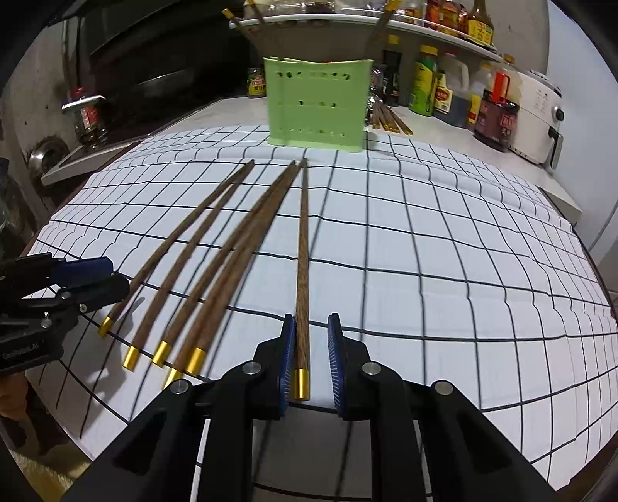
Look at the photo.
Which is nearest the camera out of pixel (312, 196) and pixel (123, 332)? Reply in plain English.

I'd say pixel (123, 332).

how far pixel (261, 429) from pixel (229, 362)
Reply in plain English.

That's roughly 4.1 cm.

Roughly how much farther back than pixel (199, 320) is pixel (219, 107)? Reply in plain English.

About 44.6 cm.

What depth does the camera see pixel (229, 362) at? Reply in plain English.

About 11.6 cm.

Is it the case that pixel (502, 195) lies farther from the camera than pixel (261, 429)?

yes

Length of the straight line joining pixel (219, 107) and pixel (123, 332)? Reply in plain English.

About 71.2 cm apart.

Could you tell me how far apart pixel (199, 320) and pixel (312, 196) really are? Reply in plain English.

Close to 14.8 cm.

